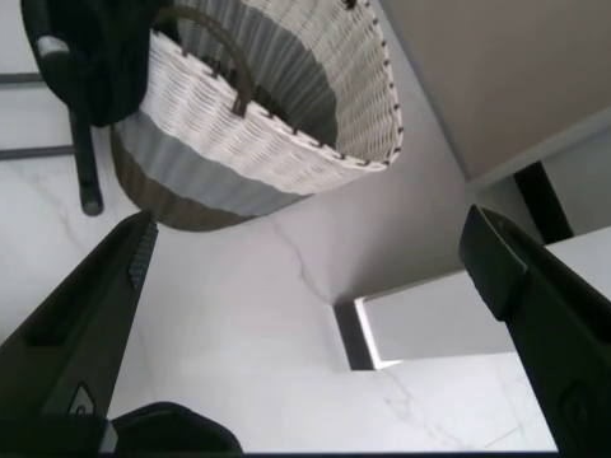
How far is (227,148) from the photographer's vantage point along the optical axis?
538mm

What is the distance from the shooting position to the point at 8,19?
2.705 ft

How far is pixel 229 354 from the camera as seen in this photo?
0.81m

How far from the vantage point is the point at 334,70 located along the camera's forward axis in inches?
27.98

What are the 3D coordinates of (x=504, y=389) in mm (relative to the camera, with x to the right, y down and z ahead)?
(511, 415, 1090)

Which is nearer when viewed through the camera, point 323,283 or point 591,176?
point 323,283

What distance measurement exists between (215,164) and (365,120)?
0.24 metres

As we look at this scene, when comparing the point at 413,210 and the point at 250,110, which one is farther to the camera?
the point at 413,210

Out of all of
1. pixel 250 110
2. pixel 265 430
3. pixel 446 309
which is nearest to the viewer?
pixel 250 110

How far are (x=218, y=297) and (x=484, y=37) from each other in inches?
38.76

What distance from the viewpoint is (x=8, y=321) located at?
666mm

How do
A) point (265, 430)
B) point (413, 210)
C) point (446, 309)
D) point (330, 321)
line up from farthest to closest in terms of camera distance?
point (413, 210)
point (330, 321)
point (265, 430)
point (446, 309)

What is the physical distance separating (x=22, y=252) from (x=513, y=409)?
118.3 centimetres

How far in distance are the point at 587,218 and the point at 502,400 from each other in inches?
21.94

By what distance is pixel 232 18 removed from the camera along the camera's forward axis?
0.74 m

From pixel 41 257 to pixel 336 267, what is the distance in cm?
61.1

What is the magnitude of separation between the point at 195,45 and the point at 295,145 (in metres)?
0.46

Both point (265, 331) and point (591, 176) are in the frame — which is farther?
point (591, 176)

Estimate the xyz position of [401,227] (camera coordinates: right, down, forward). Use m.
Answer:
(0.249, -0.005, 1.099)

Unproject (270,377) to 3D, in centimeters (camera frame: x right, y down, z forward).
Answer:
(-7.2, 30.1, 83.4)

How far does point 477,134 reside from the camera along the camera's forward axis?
4.023 ft

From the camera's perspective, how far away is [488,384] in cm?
107.3

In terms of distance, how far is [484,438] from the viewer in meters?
1.02
